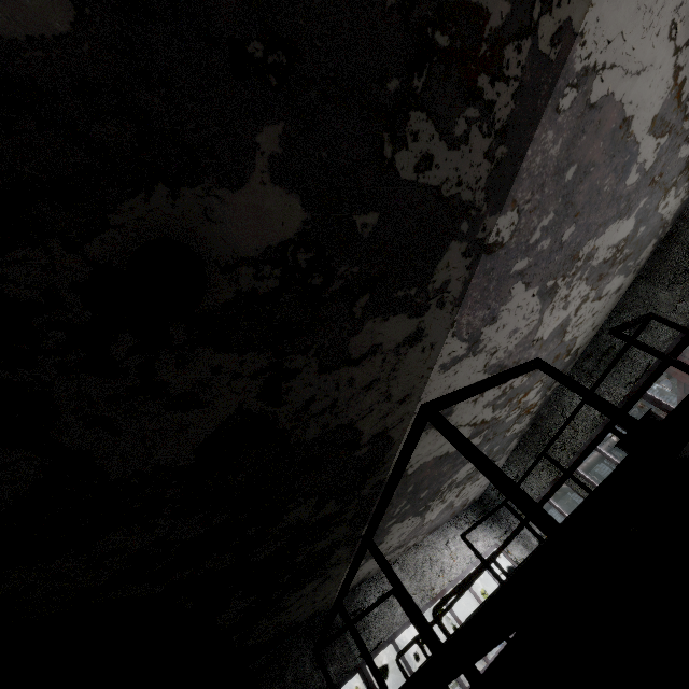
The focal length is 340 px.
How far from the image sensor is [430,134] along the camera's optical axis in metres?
3.50

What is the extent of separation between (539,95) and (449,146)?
1454mm

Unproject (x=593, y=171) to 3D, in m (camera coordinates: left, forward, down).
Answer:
(-4.17, 5.76, -2.89)

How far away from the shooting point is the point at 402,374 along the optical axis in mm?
5910

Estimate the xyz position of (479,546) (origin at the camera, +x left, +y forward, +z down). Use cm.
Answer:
(-605, 1544, 905)

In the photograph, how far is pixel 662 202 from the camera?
848cm

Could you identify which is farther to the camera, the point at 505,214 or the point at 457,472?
the point at 457,472

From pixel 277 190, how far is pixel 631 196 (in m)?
8.03

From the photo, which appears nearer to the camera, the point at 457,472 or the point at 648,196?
the point at 648,196

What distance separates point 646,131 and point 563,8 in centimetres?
390

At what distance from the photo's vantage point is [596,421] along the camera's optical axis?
12477mm

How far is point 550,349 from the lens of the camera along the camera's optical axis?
32.9 ft

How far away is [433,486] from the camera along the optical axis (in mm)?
11125

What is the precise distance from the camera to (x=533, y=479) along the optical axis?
48.8 ft

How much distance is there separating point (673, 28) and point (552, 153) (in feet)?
7.85

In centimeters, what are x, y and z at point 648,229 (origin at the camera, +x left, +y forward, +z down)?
(-797, 902, -300)

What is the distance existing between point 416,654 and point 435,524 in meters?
6.15

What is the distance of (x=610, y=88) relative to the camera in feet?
15.6

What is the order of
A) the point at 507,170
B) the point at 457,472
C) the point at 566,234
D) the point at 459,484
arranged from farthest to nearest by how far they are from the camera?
1. the point at 459,484
2. the point at 457,472
3. the point at 566,234
4. the point at 507,170

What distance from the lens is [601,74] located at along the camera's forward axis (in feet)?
14.7

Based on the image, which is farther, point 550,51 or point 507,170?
point 507,170

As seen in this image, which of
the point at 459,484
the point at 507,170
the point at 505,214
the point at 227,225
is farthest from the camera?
the point at 459,484

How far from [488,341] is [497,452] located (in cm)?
859
